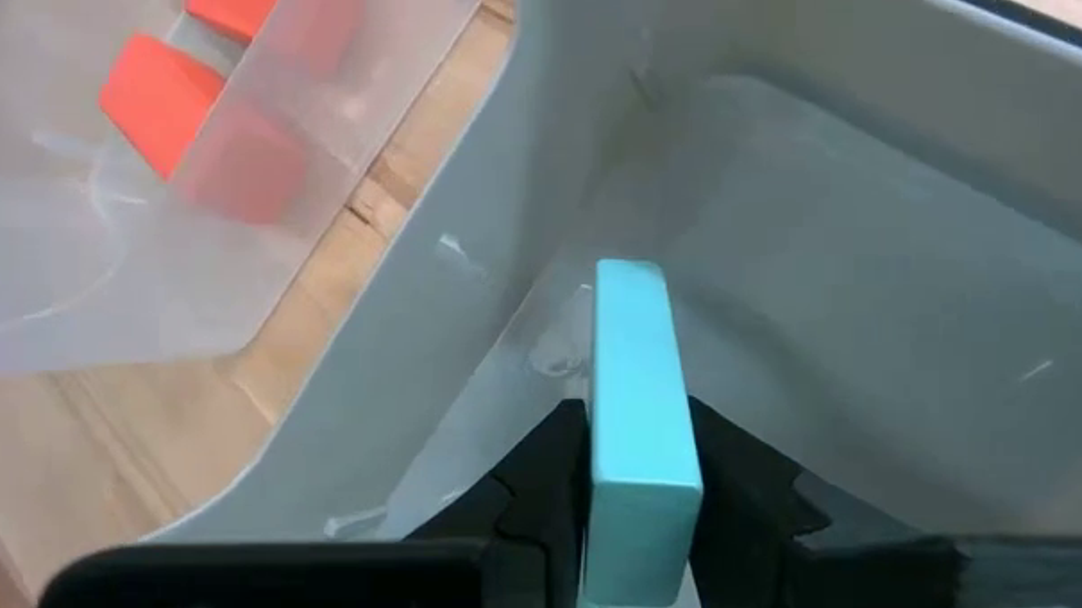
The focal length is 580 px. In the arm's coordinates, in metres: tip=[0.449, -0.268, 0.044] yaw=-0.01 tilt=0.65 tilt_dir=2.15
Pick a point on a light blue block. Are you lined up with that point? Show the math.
Light blue block: pixel (633, 419)
Going straight down, the gripper lands at: (634, 420)
Offset right in the picture ≈ 0.007 m
Offset up in the picture ≈ 0.001 m
Picture right, in the arm's axes = (cos(yaw), sin(yaw)) = (cos(-0.01), sin(-0.01)) = (1.000, -0.010)
Picture up, in the arm's axes = (-sin(yaw), cos(yaw)) = (0.010, 1.000)
Move = offset right * picture right + offset up * picture up = 0.007 * (1.000, -0.010) + 0.001 * (0.010, 1.000) = (0.007, 0.001) m
New position = tip + move = (0.449, -0.268) + (0.007, 0.001) = (0.456, -0.267) m
Distance to move = sqrt(0.007^2 + 0.001^2) = 0.007 m
Lined up (within 0.02 m)? 0.007 < 0.02, so yes
